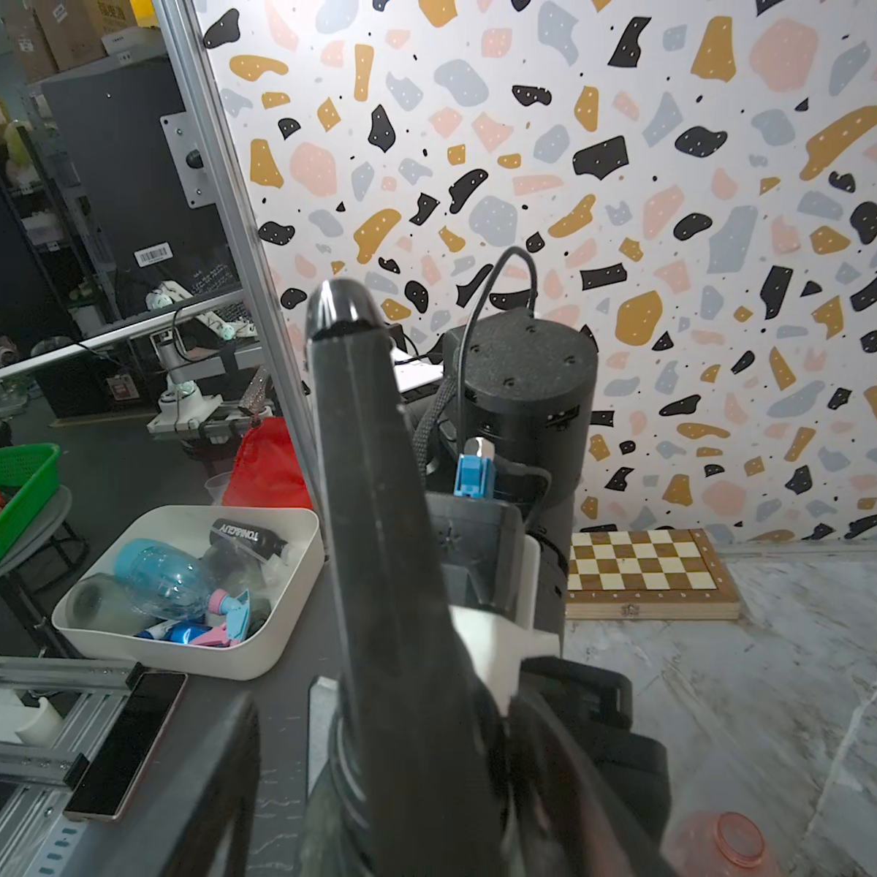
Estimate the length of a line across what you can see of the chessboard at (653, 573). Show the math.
True size: about 12.0 cm
Edges: (653, 530), (653, 619)
Size in the image = 619 - 530 = 89 px
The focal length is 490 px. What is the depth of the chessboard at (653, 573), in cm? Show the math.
Distance from the camera = focal length * true size / size in the image = 490 * 12.0 / 89 = 66.1 cm
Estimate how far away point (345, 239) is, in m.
0.64
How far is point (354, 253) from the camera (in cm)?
64.3
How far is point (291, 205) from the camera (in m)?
0.62
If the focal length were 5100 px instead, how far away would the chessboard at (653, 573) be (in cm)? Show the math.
Distance from the camera = focal length * true size / size in the image = 5100 * 12.0 / 89 = 687.6 cm
